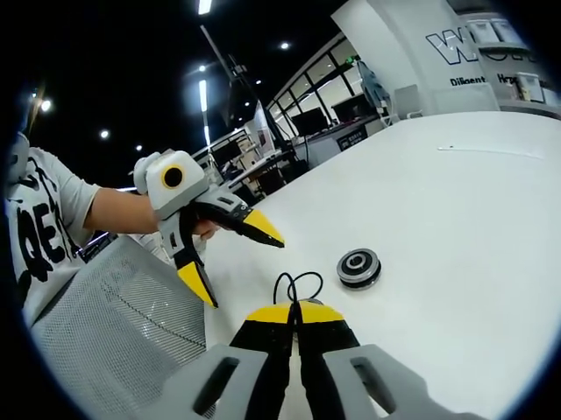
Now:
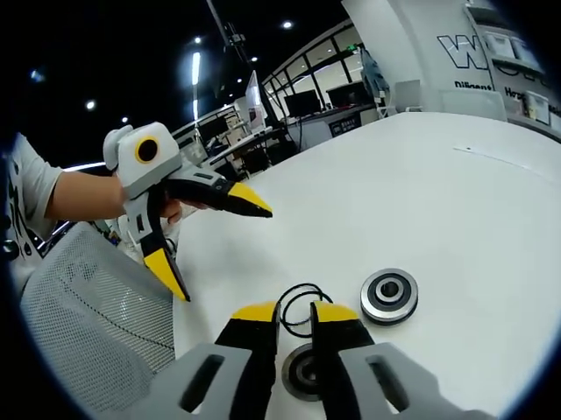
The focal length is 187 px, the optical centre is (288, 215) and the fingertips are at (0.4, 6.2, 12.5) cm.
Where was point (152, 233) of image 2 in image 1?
[185, 248]
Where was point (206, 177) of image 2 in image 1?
[227, 202]
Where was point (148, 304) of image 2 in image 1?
[185, 308]
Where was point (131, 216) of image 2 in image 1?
[164, 234]
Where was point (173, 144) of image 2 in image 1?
[198, 170]
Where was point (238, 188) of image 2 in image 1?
[253, 216]
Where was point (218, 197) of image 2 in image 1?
[237, 223]
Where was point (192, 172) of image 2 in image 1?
[216, 196]
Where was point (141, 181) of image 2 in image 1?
[170, 204]
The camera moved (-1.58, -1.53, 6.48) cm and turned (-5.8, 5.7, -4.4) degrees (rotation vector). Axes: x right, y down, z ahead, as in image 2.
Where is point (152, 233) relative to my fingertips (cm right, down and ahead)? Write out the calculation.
In image 1: (185, 248)
Lens distortion: too large to triangulate
Estimated depth ≈ 13.2 cm
Right of the camera ≈ -11.9 cm
Down from the camera ≈ 1.5 cm
Offset = (right, down, depth) - fingertips = (-11.9, 1.5, 13.2) - (0.4, 6.2, 12.5) = (-12.3, -4.7, 0.7) cm
Would the fingertips close on that exact spot? no
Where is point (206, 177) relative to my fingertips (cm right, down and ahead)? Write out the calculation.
In image 1: (227, 202)
Lens distortion: small
Corrected for the turn = (227, 202) rotated by (5.8, -5.7, 4.4) degrees = (207, 176)
Shift in x = 207 - 206 = 1 px, too small to triangulate
Estimated depth ≈ 18.8 cm
Right of the camera ≈ -9.0 cm
Down from the camera ≈ -4.3 cm
Offset = (right, down, depth) - fingertips = (-9.0, -4.3, 18.8) - (0.4, 6.2, 12.5) = (-9.4, -10.5, 6.3) cm
Would the fingertips close on that exact spot? no
